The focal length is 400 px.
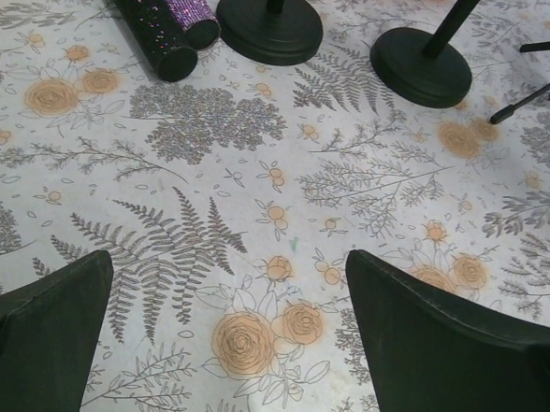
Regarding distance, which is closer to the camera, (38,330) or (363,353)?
(38,330)

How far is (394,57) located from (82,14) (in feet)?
1.01

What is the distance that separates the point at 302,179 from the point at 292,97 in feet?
0.30

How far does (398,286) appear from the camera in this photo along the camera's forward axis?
0.11m

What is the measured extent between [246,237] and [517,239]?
0.767 feet

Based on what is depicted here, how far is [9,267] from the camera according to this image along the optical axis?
0.751 feet

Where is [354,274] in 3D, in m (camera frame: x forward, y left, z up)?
(0.144, -0.027, -0.024)

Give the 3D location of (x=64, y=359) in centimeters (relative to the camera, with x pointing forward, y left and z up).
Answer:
(10.1, 5.6, -4.1)

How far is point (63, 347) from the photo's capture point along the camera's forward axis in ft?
0.33

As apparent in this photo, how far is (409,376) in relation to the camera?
0.332ft

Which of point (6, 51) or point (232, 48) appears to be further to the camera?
point (232, 48)

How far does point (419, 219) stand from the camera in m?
0.34

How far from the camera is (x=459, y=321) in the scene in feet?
0.27

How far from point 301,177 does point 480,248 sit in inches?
6.09

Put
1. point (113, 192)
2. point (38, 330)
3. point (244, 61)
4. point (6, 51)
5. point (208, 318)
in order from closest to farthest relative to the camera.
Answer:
point (38, 330) < point (208, 318) < point (113, 192) < point (6, 51) < point (244, 61)

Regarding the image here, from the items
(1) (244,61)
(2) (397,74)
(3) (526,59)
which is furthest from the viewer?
(3) (526,59)

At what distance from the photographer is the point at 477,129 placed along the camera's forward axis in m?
0.42

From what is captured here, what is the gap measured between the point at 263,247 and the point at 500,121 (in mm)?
300

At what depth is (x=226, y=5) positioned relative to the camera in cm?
39.3

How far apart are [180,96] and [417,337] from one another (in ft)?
0.96

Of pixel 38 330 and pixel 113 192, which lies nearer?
pixel 38 330

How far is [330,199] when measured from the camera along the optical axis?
32.3cm

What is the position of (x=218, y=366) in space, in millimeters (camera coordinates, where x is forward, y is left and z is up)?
(235, 34, -95)
